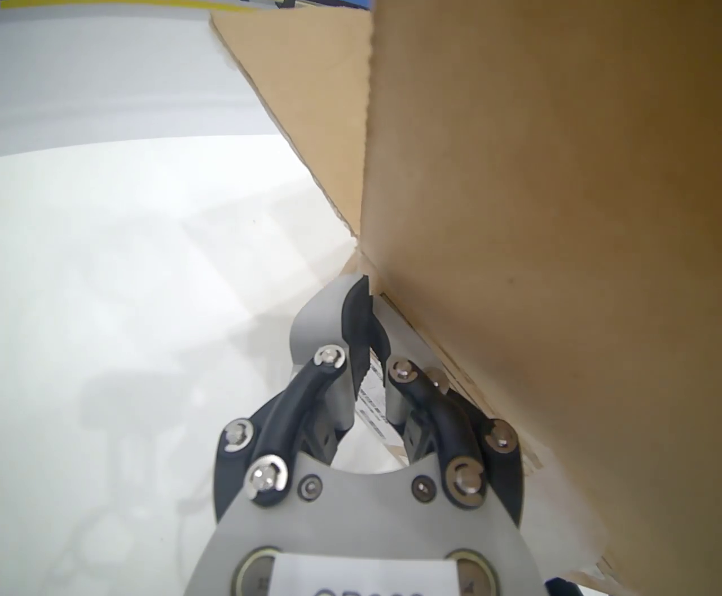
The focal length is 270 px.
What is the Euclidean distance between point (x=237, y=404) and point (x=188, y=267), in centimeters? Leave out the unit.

12.9

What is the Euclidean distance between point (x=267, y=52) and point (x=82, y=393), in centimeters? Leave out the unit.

24.4

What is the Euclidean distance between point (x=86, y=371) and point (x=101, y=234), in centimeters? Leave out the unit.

11.6

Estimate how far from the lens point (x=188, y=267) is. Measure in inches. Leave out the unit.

9.3

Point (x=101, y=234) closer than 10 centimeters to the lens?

No.

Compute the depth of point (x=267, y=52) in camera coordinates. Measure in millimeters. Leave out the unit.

122

